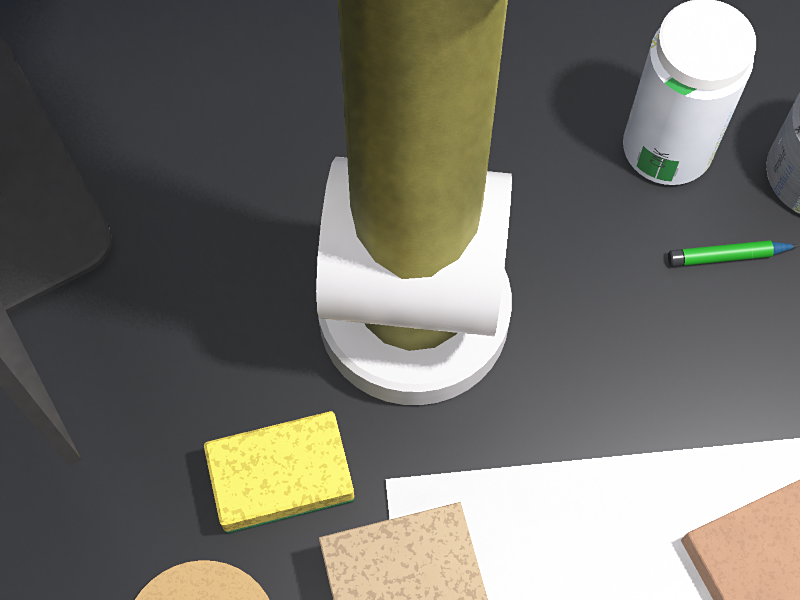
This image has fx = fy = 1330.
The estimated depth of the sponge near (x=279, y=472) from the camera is 83.8 centimeters.
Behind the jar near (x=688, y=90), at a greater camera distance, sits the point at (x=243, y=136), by 12.8 centimeters.
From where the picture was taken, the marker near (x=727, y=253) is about 91.4 centimeters away.
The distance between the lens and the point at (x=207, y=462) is 84.2 centimeters.
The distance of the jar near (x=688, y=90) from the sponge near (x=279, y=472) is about 35.1 centimeters.
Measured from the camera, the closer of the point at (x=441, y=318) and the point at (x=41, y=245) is the point at (x=441, y=318).
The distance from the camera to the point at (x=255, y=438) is 84.6 centimeters.
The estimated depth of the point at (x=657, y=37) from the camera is 85.0 centimeters.
